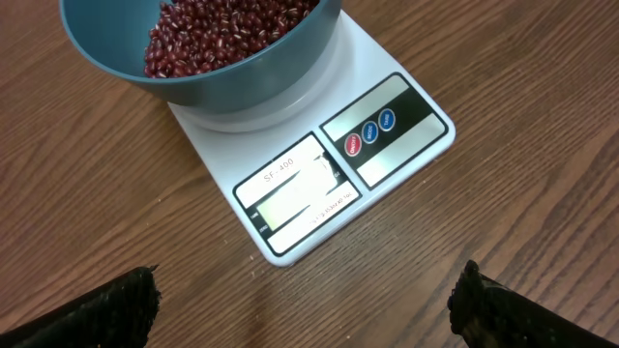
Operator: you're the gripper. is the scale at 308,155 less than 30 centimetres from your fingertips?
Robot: Yes.
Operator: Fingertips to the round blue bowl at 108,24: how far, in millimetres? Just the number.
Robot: 208
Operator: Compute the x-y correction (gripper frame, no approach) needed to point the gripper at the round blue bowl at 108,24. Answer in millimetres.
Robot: left: 128 / up: 71
